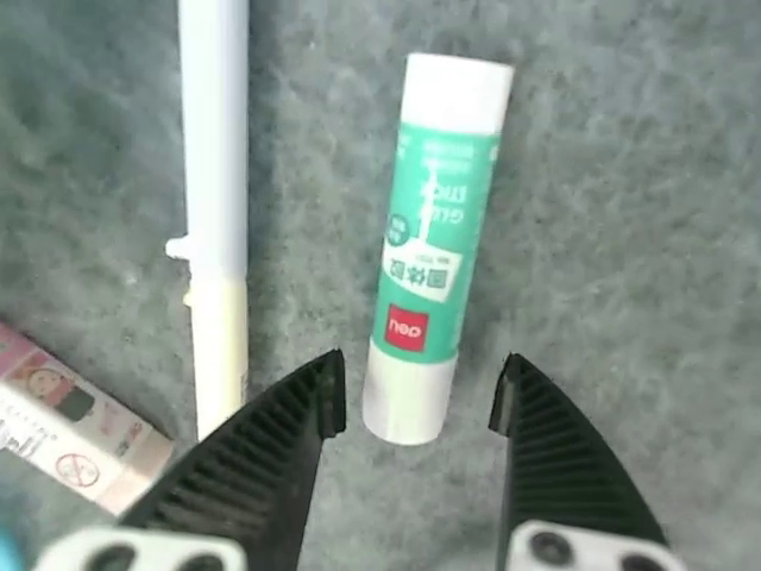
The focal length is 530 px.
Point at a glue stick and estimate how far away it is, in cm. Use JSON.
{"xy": [456, 95], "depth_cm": 9.8}
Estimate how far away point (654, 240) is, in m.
0.129
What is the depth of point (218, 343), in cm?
12.2
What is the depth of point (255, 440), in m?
0.099
